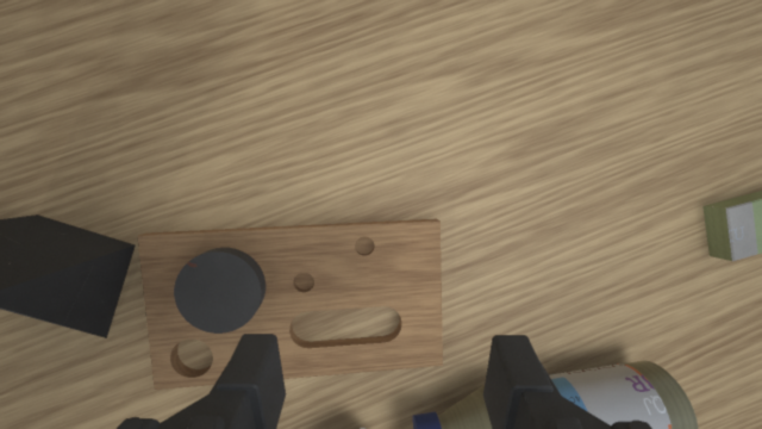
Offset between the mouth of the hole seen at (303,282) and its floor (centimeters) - 0.6 centimetres
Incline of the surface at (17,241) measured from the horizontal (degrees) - 90 degrees
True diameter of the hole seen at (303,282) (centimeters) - 1.2 centimetres
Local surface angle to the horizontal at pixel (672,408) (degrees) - 33 degrees
